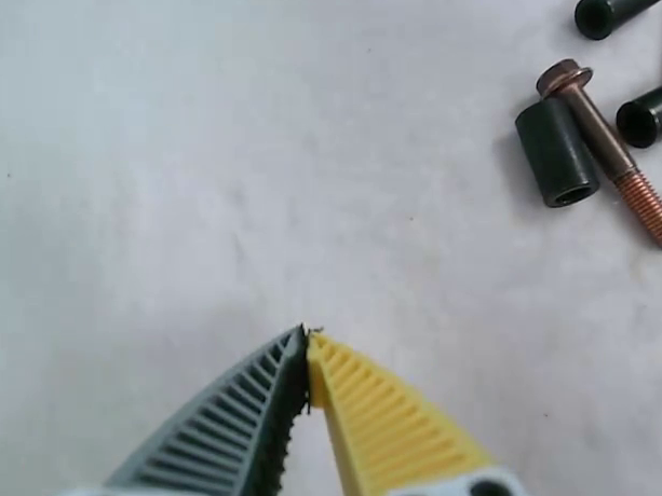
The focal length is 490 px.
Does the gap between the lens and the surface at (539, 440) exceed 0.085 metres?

Yep.

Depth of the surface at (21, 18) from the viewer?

Somewhere near 0.212 metres.

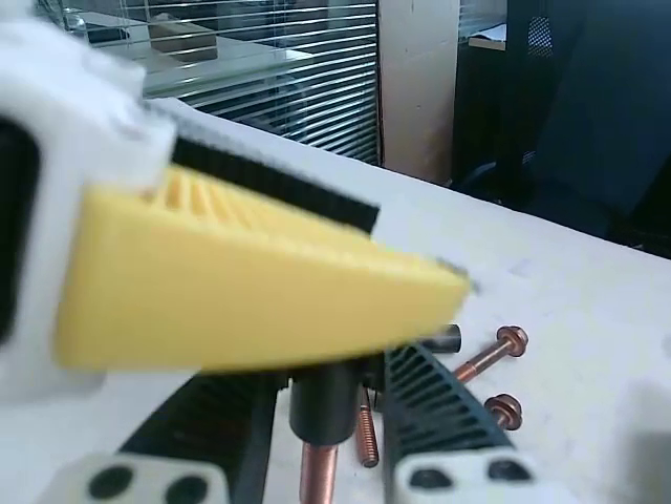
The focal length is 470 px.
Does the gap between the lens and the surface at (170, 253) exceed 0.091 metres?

Nope.

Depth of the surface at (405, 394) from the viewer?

Somewhere near 0.097 metres.

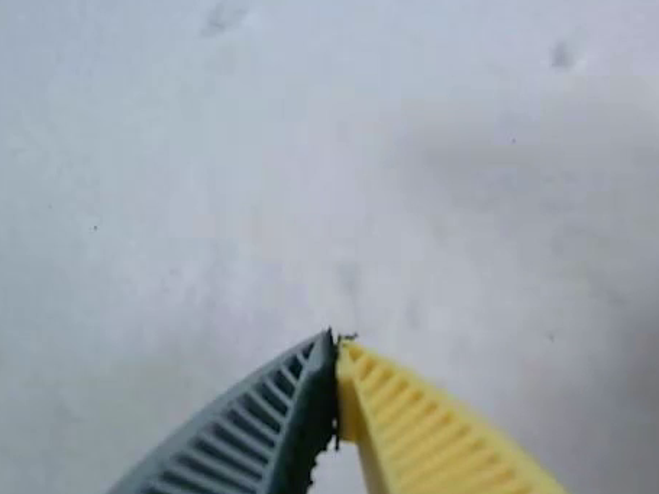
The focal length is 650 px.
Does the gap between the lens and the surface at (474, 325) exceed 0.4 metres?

Nope.

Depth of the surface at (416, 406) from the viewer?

Somewhere near 0.111 metres.

